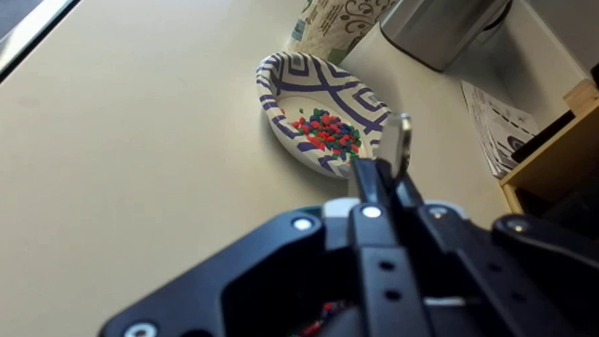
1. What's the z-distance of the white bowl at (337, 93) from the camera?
Around 463 millimetres
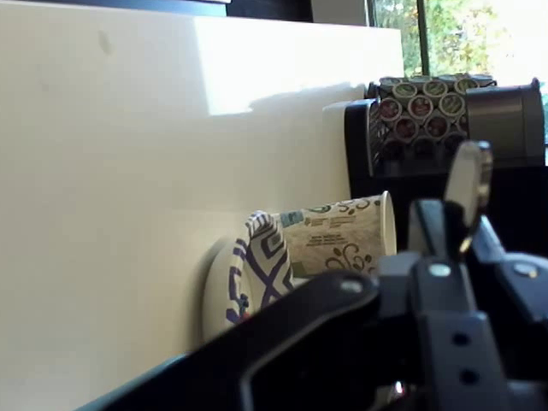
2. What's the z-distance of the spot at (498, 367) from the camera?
Around 90 millimetres
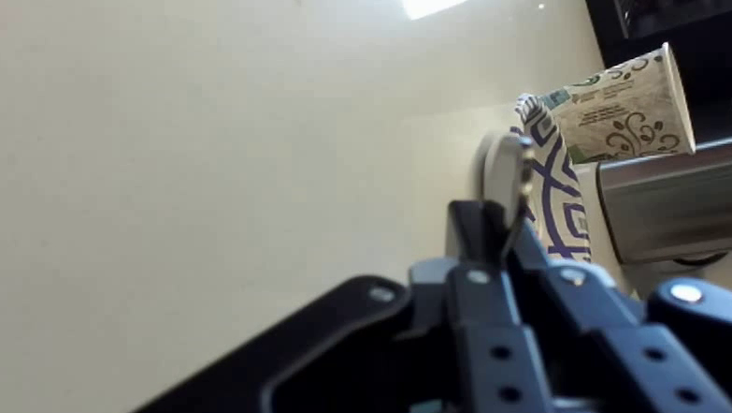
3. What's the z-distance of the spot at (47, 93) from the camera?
Around 173 millimetres
